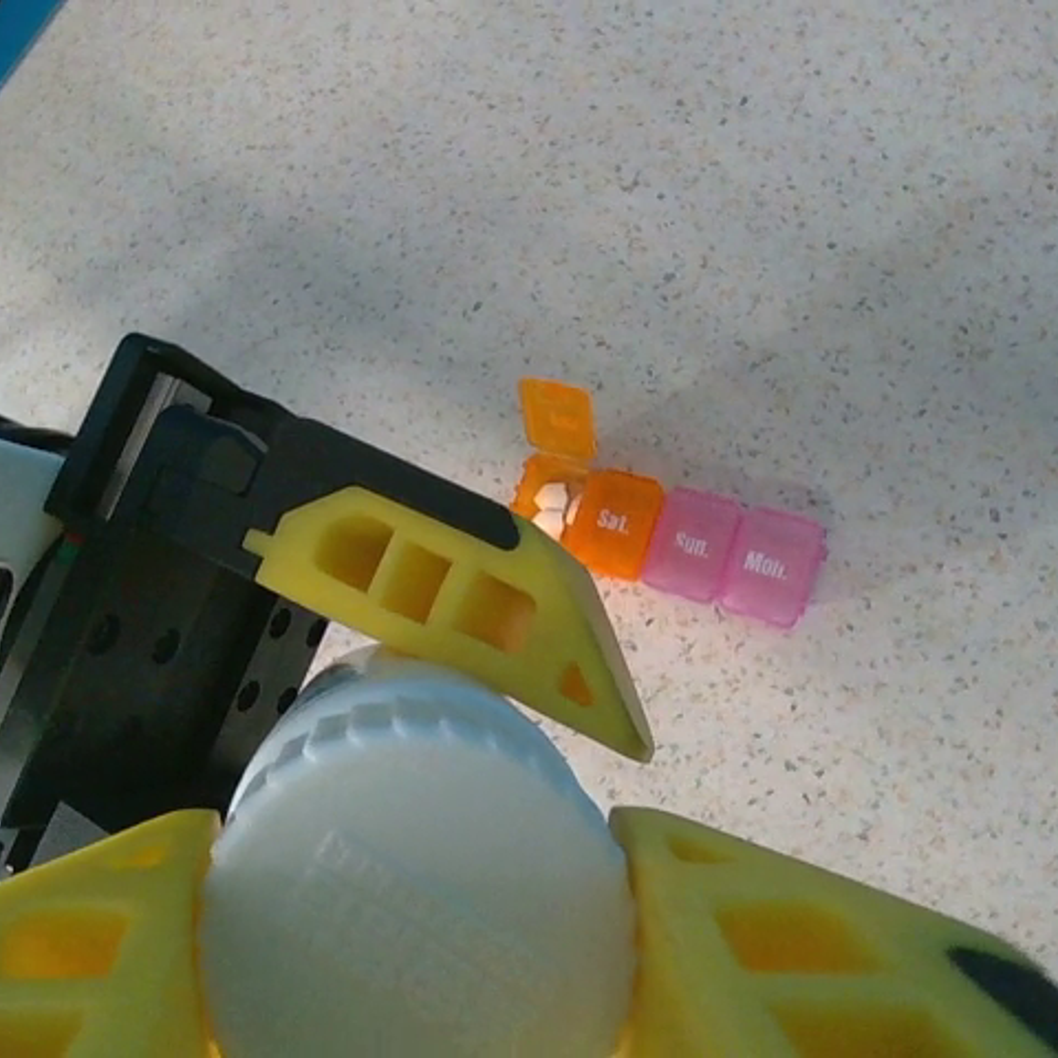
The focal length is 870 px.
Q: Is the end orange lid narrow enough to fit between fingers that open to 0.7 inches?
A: no
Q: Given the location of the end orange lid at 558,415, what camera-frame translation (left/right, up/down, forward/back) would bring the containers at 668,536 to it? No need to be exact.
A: left: 2 inches; up: 2 inches; forward: 0 inches
